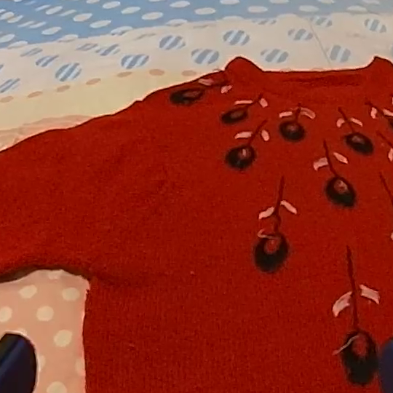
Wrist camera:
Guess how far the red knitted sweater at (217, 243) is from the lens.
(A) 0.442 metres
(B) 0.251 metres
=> B
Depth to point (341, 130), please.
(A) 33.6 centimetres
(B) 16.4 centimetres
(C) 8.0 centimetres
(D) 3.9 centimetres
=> A
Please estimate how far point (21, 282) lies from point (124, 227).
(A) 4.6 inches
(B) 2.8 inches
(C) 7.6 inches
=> B
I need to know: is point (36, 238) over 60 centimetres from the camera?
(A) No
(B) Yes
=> A
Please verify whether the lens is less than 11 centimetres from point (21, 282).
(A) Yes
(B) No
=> B
